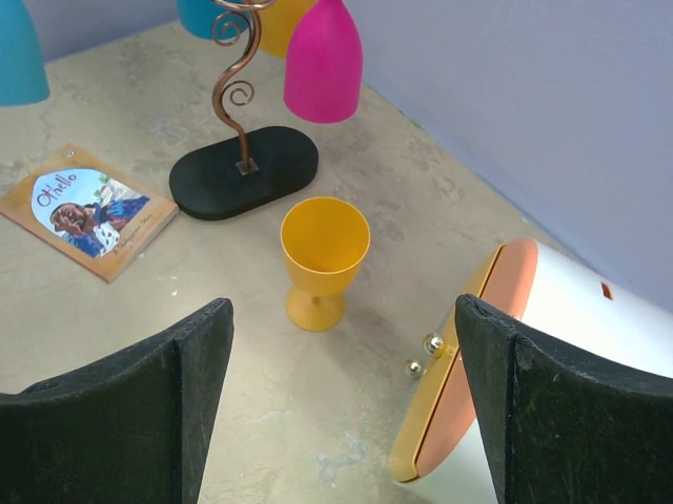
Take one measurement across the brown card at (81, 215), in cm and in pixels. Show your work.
Physical size ≈ 13.6 cm
Edges: (59, 250), (112, 168)
Size in pixels = √((112 − 59)² + (250 − 168)²) = 98 px
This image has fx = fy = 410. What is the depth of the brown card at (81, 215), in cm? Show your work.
Distance = focal length × physical size / size in pixels = 410 × 13.6 / 98 = 56.9 cm
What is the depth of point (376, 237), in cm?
58.5
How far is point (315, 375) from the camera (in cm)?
48.1
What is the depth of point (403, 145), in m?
0.682
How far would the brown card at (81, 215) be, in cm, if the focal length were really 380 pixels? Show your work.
Distance = focal length × physical size / size in pixels = 380 × 13.6 / 98 = 52.7 cm
